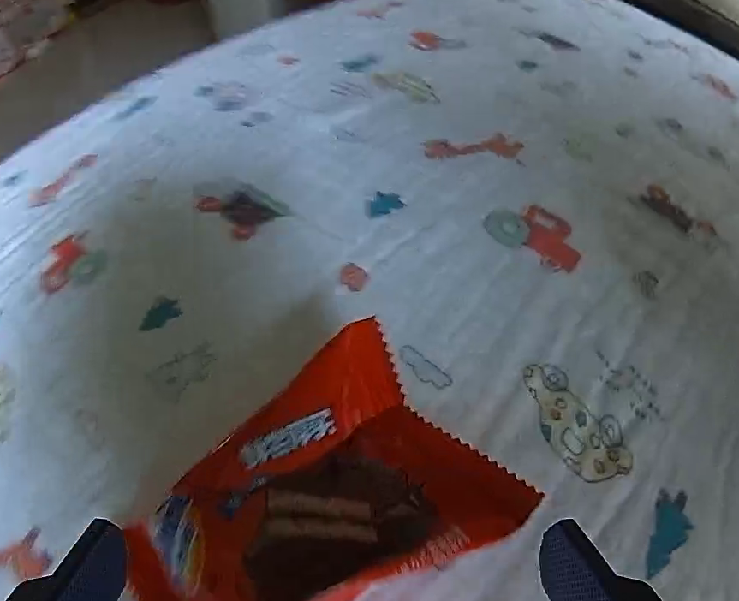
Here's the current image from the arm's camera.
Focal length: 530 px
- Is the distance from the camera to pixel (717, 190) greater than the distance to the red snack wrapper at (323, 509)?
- Yes.
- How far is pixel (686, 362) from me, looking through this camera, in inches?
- The depth is 7.1 in.
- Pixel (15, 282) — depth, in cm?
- Around 22.6 cm.
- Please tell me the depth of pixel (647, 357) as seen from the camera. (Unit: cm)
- 18.4 cm, roughly.
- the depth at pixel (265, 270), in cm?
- 21.7 cm, roughly.
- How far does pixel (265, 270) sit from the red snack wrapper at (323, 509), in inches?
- Close to 4.8 in.
